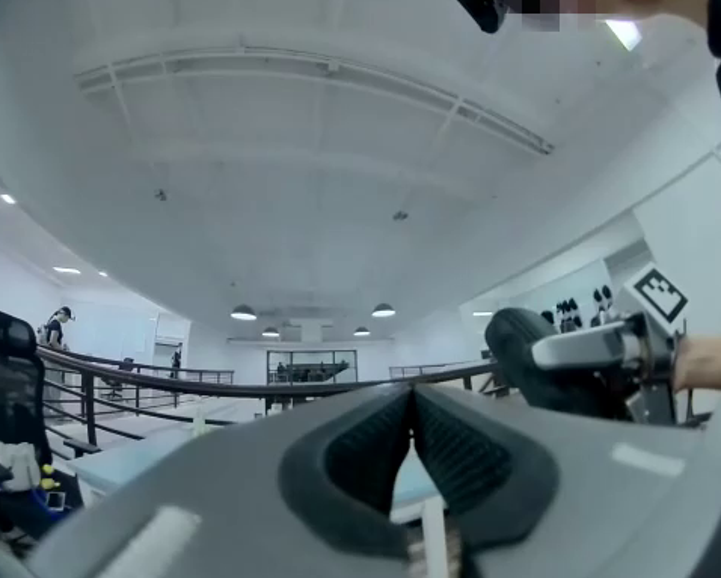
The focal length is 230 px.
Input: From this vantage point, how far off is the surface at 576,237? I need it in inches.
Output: 77 inches.
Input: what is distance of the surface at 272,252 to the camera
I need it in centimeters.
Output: 513 centimeters.
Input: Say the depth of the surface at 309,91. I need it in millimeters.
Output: 1974 millimeters.
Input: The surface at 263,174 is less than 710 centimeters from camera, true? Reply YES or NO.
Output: YES.
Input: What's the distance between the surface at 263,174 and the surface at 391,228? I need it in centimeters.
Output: 247 centimeters.
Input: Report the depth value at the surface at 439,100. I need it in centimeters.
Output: 186 centimeters.
